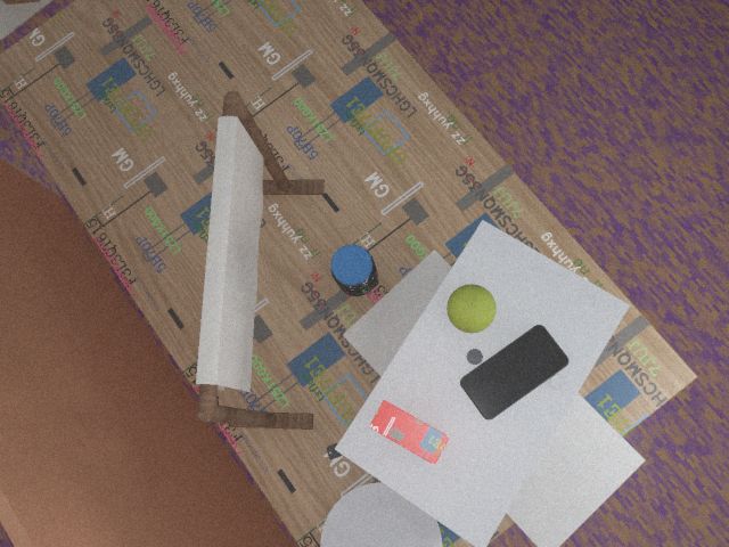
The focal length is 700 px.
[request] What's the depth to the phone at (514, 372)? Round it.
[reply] approx. 1.0 metres
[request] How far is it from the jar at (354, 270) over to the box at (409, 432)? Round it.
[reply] approx. 0.5 metres
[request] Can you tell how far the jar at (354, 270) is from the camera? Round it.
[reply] approx. 1.3 metres
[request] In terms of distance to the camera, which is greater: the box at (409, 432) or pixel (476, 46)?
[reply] pixel (476, 46)
